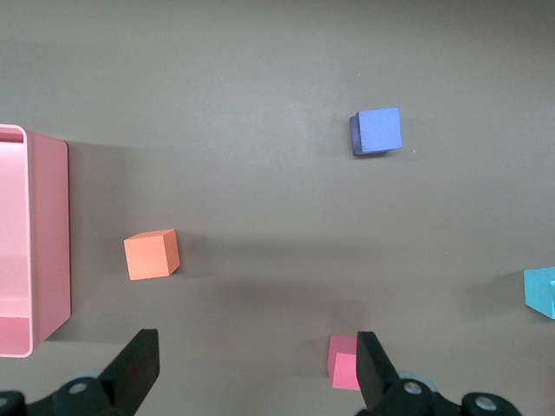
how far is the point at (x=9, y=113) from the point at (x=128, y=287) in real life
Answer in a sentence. The Euclidean distance from the point at (x=128, y=287) to the point at (x=9, y=113) measures 335 mm.
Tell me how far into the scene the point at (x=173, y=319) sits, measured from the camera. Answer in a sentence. The point at (x=173, y=319) has a depth from the camera of 569 mm.
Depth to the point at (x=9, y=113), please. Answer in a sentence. Relative to the camera, the point at (x=9, y=113) sits at a depth of 528 mm.
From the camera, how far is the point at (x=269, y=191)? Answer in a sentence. The estimated depth of the point at (x=269, y=191) from the camera is 545 mm.
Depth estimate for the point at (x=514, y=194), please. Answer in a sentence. Measured from the camera, the point at (x=514, y=194) is 549 mm away.
